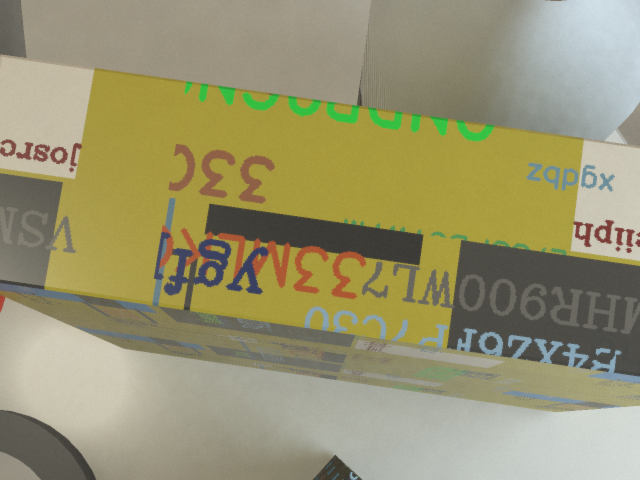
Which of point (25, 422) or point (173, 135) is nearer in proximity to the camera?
point (173, 135)

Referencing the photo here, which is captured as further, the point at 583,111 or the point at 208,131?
the point at 583,111

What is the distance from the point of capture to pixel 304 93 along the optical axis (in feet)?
2.064

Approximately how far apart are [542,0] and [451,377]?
16.0cm

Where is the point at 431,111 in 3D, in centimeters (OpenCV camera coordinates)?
(3.2, -3.7, 38.2)

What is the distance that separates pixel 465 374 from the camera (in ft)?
1.376

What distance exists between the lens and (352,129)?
331 mm

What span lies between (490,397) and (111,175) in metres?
0.270

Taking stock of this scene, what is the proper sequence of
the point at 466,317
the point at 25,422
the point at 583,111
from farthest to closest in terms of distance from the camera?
1. the point at 25,422
2. the point at 583,111
3. the point at 466,317

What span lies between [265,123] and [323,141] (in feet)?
0.050

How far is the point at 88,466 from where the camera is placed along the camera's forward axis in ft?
1.969

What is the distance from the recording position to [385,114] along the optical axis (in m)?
0.332

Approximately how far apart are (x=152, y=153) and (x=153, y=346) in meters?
0.224

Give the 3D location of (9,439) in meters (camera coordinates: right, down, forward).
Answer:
(-0.137, 0.088, 0.581)

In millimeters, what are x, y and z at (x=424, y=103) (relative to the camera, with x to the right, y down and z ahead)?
(30, -40, 382)

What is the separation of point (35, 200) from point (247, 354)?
0.181 meters

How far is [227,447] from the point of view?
60.5 centimetres

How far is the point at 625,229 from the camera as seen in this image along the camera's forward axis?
32.8 centimetres

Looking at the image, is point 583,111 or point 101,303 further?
point 583,111

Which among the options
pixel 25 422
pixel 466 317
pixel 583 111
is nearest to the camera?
pixel 466 317

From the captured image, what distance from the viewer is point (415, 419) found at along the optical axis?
1.992 feet

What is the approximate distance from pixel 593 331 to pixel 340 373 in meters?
0.224

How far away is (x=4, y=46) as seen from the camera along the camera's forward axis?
16.69 inches
